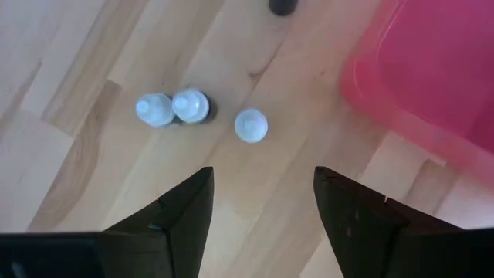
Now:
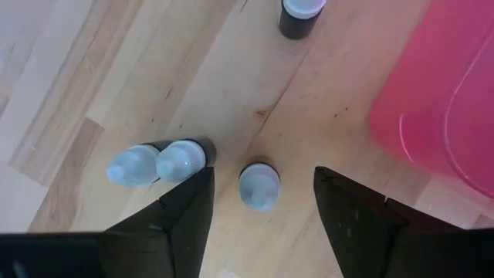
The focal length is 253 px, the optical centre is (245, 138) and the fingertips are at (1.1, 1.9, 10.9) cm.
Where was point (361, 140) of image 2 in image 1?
[334, 98]
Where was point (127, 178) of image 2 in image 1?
[152, 110]
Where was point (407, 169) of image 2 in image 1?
[371, 123]
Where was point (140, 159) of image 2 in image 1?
[159, 100]
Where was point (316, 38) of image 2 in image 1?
[299, 15]
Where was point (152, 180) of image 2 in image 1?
[169, 118]
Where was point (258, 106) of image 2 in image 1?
[251, 70]
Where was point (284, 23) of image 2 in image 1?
[273, 1]
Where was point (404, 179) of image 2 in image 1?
[368, 130]
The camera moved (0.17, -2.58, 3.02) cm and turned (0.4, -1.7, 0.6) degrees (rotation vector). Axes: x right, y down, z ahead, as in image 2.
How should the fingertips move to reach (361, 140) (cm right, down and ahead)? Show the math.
Match in image 1: (334, 98)
Lens distortion: small
With the camera's turn undone = (334, 98) rotated by (-0.4, 1.7, -0.6) degrees = (342, 98)
Disparity in y = 98 - 140 = -42 px
Pixels from centre = 98 - 138 = -40 px
Depth = (focal length × move down - pixels from centre × move ahead) / disparity = (253 × (-2.58) - (-40) × 3.02) / (-42) = (-652.74 - (-120.8)) / (-42) = -531.94 / (-42) = 12.7 cm
Right of the camera = (x - centre x) × depth / focal length = (361 - 245) × 12.7 / 253 = 5.8 cm
Down from the camera = (y - centre y) × depth / focal length = (140 - 138) × 12.7 / 253 = 0.1 cm
From the fingertips = (right, down, depth) - fingertips = (5.8, 0.1, 12.7) - (1.1, 1.9, 10.9) = (4.7, -1.8, 1.8) cm
Would the fingertips close on that exact spot? no
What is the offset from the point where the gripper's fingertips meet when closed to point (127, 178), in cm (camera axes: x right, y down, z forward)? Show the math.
Match in image 1: (152, 110)
Lens distortion: small
With the camera's turn undone = (152, 110) rotated by (-0.4, 1.7, -0.6) degrees = (160, 113)
Disparity in y = 113 - 178 = -65 px
Pixels from centre = 113 - 138 = -25 px
Depth = (focal length × move down - pixels from centre × move ahead) / disparity = (253 × (-2.58) - (-25) × 3.02) / (-65) = (-652.74 - (-75.5)) / (-65) = -577.24 / (-65) = 8.9 cm
Right of the camera = (x - centre x) × depth / focal length = (127 - 245) × 8.9 / 253 = -4.2 cm
Down from the camera = (y - centre y) × depth / focal length = (178 - 138) × 8.9 / 253 = 1.4 cm
From the fingertips = (right, down, depth) - fingertips = (-4.2, 1.4, 8.9) - (1.1, 1.9, 10.9) = (-5.3, -0.5, -2.0) cm
Would the fingertips close on that exact spot? no
